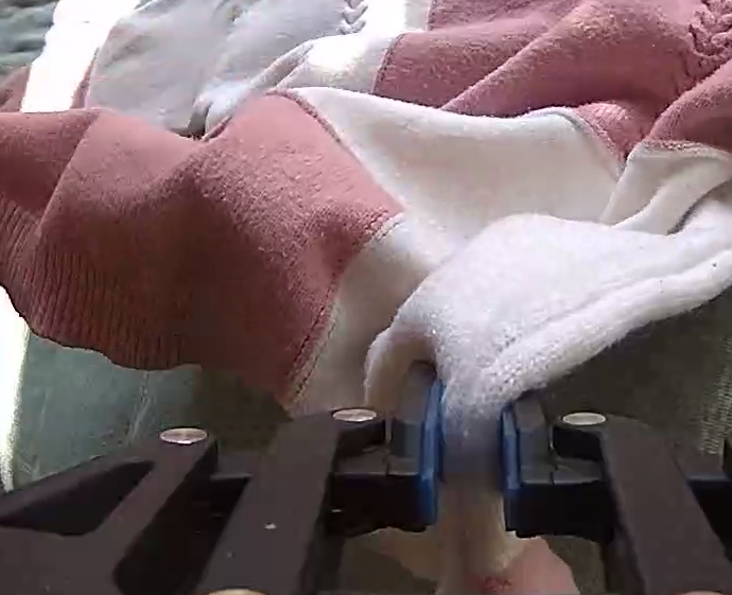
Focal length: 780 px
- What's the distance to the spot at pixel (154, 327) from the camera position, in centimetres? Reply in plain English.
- The camera sees the spot at pixel (154, 327) at a depth of 27.9 cm.
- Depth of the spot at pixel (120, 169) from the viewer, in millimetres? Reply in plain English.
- From the viewpoint of this photo, the spot at pixel (120, 169) is 250 mm away.
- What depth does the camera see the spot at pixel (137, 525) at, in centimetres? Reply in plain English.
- The camera sees the spot at pixel (137, 525) at a depth of 7.5 cm.
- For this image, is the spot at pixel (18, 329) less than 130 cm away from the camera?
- Yes.
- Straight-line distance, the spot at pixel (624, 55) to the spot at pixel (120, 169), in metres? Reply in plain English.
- The distance from the spot at pixel (624, 55) to the spot at pixel (120, 169) is 0.218 m.
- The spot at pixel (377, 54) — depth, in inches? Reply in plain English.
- The estimated depth of the spot at pixel (377, 54) from the camera is 16.2 in.
